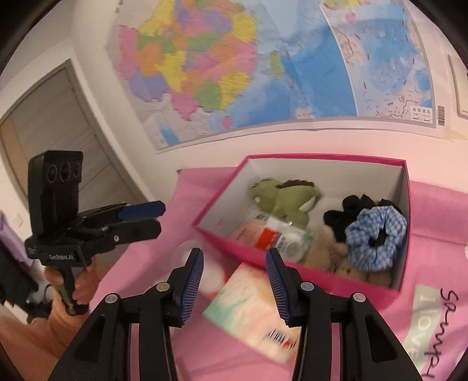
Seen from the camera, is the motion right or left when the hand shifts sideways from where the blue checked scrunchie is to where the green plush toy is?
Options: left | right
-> left
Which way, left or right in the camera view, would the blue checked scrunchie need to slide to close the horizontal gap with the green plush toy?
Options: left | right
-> left
